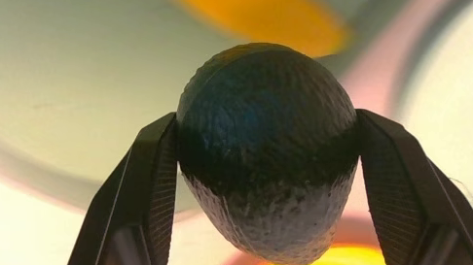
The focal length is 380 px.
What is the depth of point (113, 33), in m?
0.193
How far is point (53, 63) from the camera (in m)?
0.192
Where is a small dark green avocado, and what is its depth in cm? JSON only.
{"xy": [268, 149], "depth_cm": 9.9}
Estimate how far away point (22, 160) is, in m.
0.207
